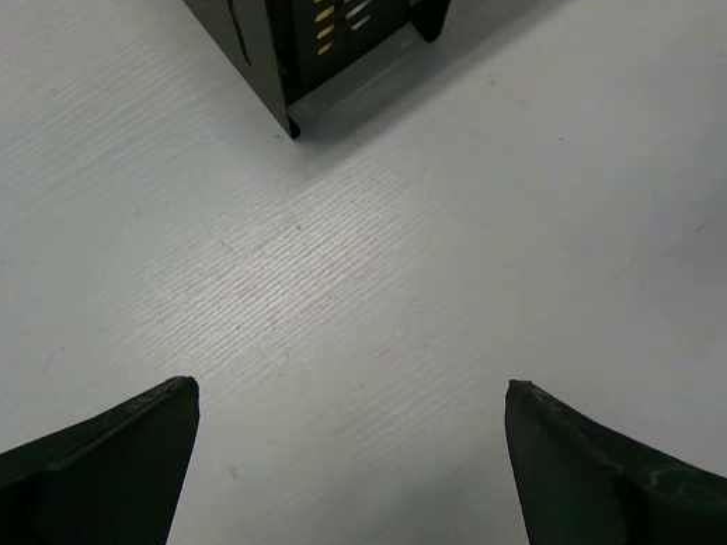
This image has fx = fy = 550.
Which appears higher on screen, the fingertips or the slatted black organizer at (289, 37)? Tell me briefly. In the image, the slatted black organizer at (289, 37) appears higher than the fingertips.
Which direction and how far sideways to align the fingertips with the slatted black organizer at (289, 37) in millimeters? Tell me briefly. Best guess: 31 millimetres to the left.
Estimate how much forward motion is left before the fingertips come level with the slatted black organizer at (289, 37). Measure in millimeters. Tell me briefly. Approx. 173 millimetres.
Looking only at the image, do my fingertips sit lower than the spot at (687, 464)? No.
